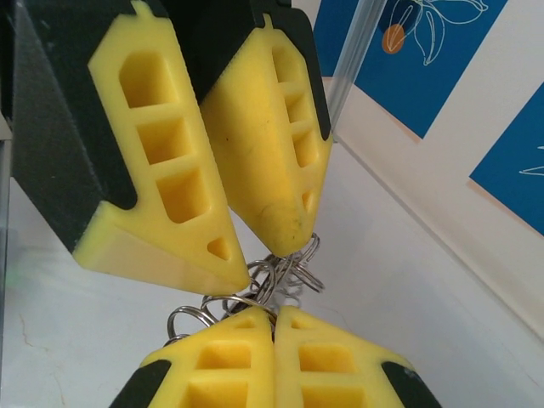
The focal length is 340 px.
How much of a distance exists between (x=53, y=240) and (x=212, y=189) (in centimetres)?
51.0

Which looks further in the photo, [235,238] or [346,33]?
[346,33]

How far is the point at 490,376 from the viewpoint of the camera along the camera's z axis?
475 millimetres

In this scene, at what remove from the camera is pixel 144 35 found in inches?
2.49

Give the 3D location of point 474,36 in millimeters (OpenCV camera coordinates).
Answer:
(356, -292, 576)

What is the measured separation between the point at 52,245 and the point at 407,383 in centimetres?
53.6

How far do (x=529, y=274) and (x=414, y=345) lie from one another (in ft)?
0.850

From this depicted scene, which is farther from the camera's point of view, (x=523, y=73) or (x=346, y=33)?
(x=346, y=33)

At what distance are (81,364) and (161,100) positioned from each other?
0.411 metres

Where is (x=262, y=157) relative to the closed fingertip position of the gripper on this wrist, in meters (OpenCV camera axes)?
(-0.004, -0.047, 0.003)

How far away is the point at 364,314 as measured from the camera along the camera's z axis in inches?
19.89

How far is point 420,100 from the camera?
69.0 cm

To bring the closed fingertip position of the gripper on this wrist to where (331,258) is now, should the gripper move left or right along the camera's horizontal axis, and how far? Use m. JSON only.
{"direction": "right", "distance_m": 0.104}

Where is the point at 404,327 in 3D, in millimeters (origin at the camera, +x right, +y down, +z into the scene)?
(203, 187, 503)

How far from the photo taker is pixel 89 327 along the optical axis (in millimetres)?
405

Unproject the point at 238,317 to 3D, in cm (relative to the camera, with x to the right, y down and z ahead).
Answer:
(-0.8, 2.8, 8.3)

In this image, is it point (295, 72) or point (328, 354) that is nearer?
point (328, 354)

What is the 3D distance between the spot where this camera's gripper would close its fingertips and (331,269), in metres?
0.481

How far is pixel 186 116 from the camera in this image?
0.069m

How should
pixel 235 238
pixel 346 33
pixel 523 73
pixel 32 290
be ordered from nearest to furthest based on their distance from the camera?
pixel 235 238 → pixel 32 290 → pixel 523 73 → pixel 346 33

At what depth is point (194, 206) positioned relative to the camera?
77mm

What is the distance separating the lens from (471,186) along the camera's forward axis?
62.7cm

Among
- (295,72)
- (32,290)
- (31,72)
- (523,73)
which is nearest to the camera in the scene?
(31,72)

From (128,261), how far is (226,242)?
0.069ft

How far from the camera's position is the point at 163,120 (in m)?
0.065

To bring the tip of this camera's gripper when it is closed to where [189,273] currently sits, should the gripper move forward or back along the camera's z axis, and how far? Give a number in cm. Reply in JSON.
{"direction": "back", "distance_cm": 2.1}

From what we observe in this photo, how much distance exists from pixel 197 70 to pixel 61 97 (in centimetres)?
5.9
